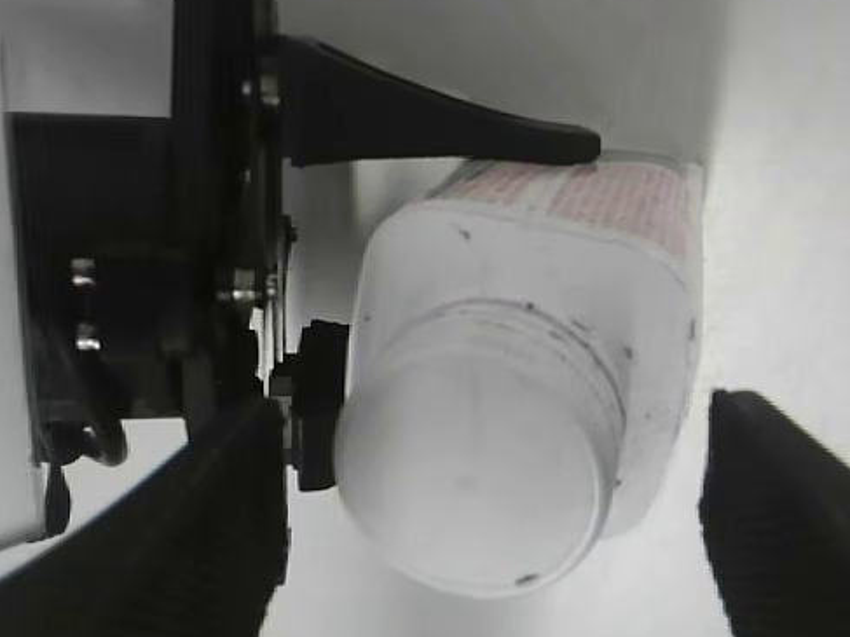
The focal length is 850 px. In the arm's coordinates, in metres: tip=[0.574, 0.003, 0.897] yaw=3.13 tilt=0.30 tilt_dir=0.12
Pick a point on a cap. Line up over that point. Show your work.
Cap: at (475, 475)
Spot straight below the gripper: (496, 456)
Offset right in the image: about 0.001 m
Offset up in the image: about 0.007 m (as if seen from straight overhead; perspective puts the point's pixel below the landing spot)
Image right, in the arm's axes = (cos(yaw), sin(yaw)) = (cos(3.13), sin(3.13)) = (-1.000, 0.012)
Image up, in the arm's axes = (-sin(yaw), cos(yaw)) = (-0.012, -1.000)
Move = offset right * image right + offset up * image up = 0.001 * (-1.000, 0.012) + 0.007 * (-0.012, -1.000) = (-0.001, -0.007) m
Goal = tip + move = (0.574, 0.003) + (-0.001, -0.007) = (0.573, -0.004) m
Length of the move = sqrt((-0.001)^2 + (-0.007)^2) = 0.007 m
Lined up already (within 0.02 m)? 0.007 < 0.02, so yes
